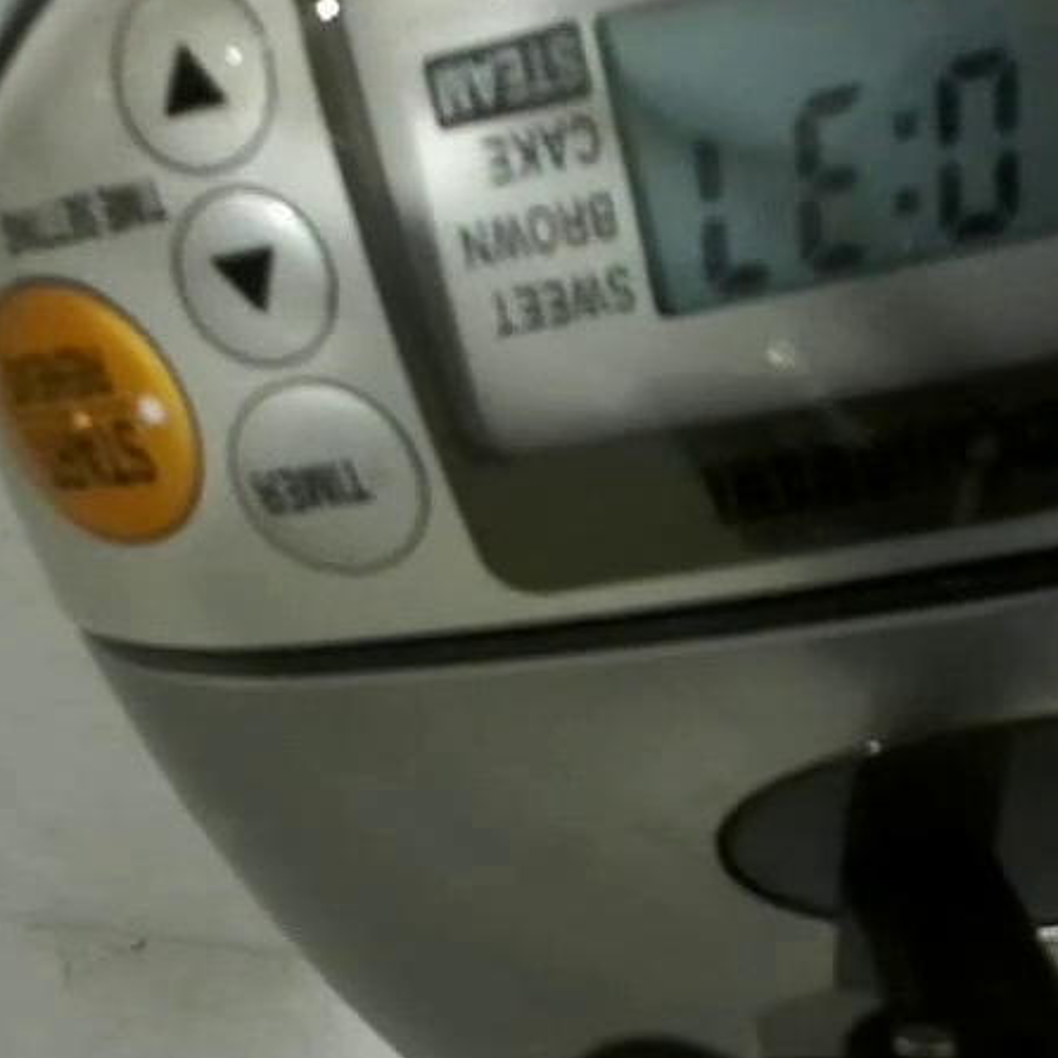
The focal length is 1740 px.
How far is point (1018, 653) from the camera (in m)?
0.15
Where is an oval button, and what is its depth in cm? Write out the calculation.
Position in the image: (84, 387)
Endpoints: (28, 283), (156, 539)
Apparent size = √((156 - 28)² + (539 - 283)²) = 286 px
True size ≈ 2.5 cm
Depth = focal length × true size / apparent size = 1740 × 2.5 / 286 = 15.2 cm
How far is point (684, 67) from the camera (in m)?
0.13
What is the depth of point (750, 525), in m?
0.15
